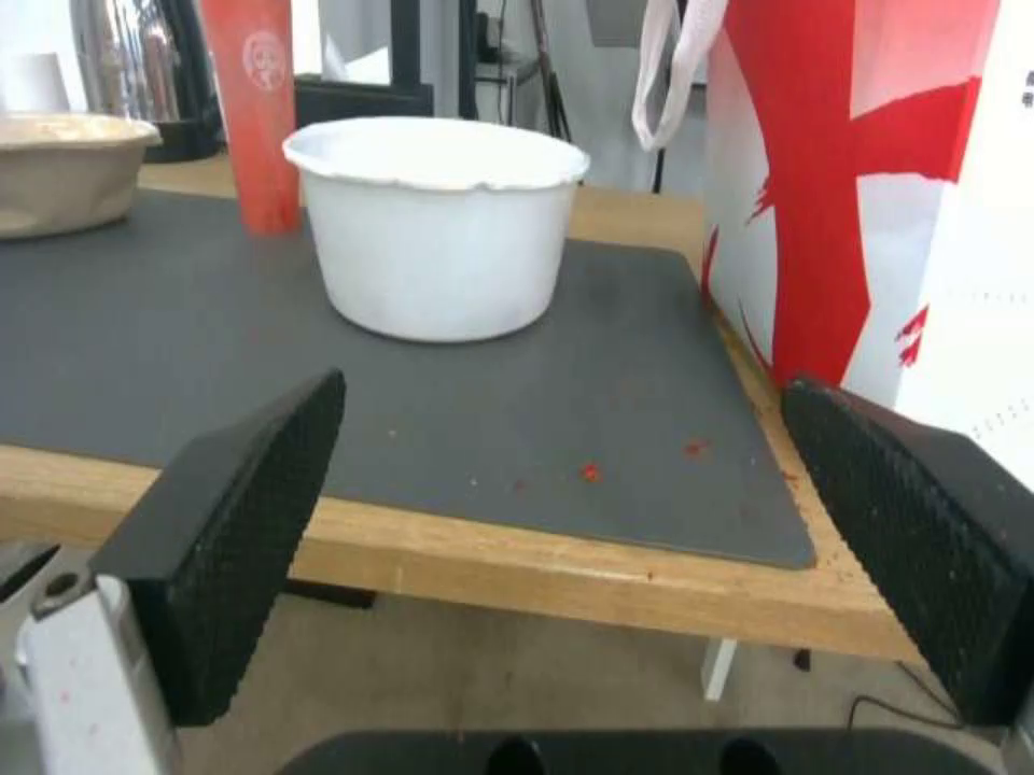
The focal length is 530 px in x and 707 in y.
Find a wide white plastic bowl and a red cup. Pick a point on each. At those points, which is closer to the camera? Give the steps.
Wide white plastic bowl: at (439, 216), depth ≈ 32.9 cm
Red cup: at (246, 30), depth ≈ 46.1 cm
Depths: 32.9 < 46.1
Answer: wide white plastic bowl
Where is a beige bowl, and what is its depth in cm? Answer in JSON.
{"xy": [70, 165], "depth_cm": 46.1}
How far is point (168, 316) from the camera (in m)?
0.376
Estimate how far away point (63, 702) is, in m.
0.056
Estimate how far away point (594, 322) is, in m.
0.427
